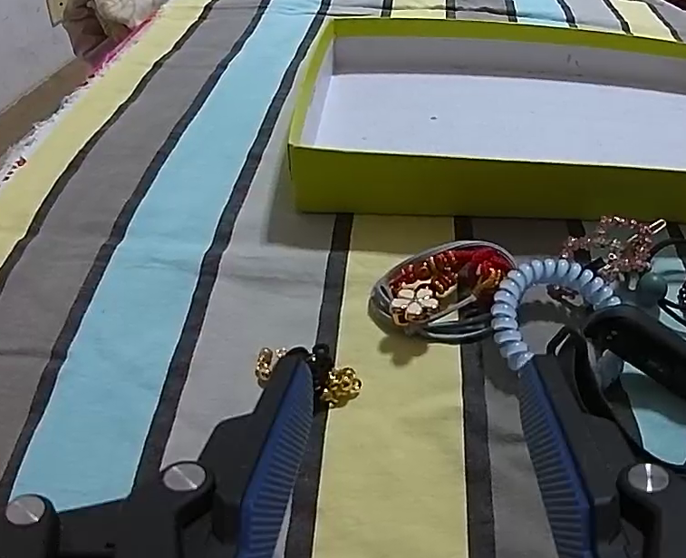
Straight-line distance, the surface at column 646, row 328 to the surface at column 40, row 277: 24.3cm.
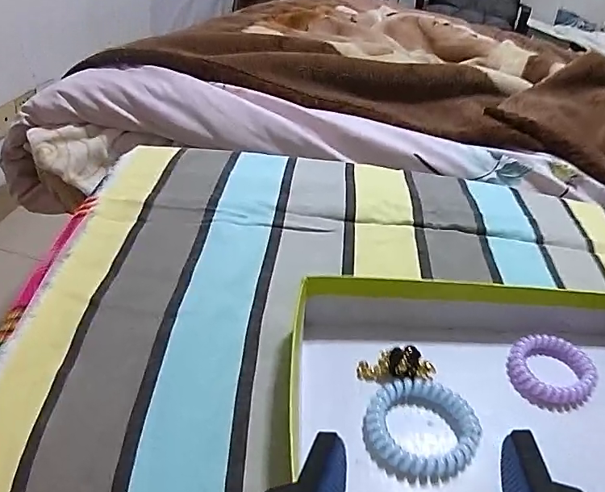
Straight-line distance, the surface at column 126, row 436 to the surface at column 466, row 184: 35.5cm.
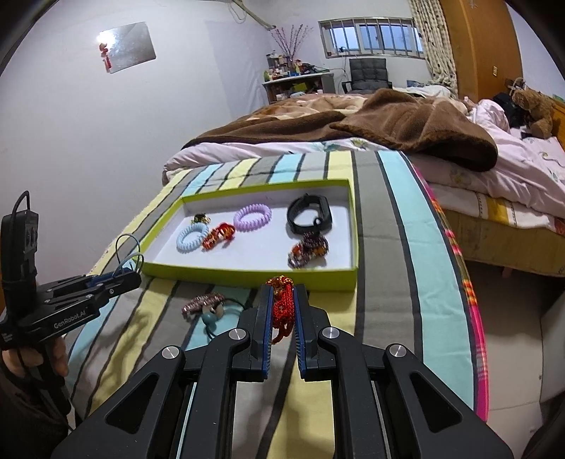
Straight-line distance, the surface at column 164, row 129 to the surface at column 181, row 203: 134.4cm.
